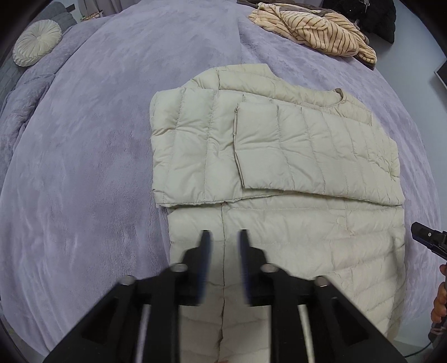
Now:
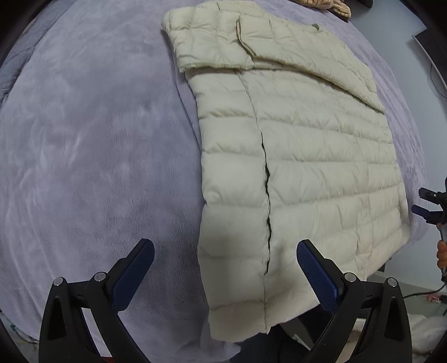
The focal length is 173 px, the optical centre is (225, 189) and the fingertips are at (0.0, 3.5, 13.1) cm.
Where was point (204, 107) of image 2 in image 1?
[175, 261]
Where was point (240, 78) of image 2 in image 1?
[223, 219]
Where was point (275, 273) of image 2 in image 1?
out of view
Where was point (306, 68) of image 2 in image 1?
[310, 192]
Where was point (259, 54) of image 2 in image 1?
[249, 186]
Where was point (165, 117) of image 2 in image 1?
[146, 251]
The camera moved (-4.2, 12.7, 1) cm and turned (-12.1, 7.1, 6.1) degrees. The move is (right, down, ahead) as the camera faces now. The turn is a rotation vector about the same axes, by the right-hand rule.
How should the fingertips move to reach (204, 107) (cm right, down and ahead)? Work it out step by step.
In image 1: (175, 261)
Lens distortion: too large to triangulate
Depth by eye ≈ 15.7 cm
Right of the camera ≈ -2.0 cm
Down from the camera ≈ -8.2 cm
Offset = (right, down, depth) - fingertips = (-2.0, -8.2, 15.7) - (0.0, 3.5, 13.1) = (-2.0, -11.7, 2.6) cm
Between the fingers? no
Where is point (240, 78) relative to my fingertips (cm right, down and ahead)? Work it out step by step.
In image 1: (223, 219)
Lens distortion: too large to triangulate
Depth by eye ≈ 17.3 cm
Right of the camera ≈ 1.9 cm
Down from the camera ≈ -13.2 cm
Offset = (right, down, depth) - fingertips = (1.9, -13.2, 17.3) - (0.0, 3.5, 13.1) = (1.9, -16.7, 4.2) cm
Between the fingers? no
